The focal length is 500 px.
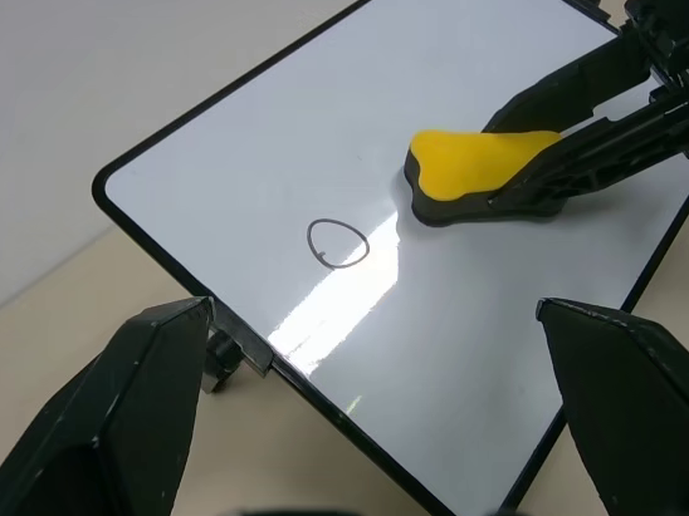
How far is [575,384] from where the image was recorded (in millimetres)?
90

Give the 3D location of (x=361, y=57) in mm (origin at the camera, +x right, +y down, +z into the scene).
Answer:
(8, -89, 218)

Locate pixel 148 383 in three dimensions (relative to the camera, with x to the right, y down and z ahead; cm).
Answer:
(-2.8, 1.8, 6.9)

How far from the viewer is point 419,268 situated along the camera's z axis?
0.578 ft

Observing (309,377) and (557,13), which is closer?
(309,377)

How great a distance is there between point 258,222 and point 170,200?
1.23 inches

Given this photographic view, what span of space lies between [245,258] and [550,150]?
0.11 m

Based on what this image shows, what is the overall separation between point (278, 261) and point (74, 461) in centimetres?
11.3

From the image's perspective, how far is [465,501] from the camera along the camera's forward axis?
5.53 inches

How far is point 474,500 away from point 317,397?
5.5cm

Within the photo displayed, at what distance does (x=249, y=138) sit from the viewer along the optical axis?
0.615 ft

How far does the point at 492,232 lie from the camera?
18.8 cm

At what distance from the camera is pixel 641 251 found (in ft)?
0.63

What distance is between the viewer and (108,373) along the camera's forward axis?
0.215ft

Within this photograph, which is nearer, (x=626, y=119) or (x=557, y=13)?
(x=626, y=119)

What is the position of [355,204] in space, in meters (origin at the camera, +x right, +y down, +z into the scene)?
(0.004, -0.020, 0.183)

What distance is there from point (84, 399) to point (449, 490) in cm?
11.4

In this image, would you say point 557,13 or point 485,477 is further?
point 557,13

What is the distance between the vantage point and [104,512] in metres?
0.06

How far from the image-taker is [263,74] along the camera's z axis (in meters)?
0.20

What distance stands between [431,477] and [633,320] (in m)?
0.09
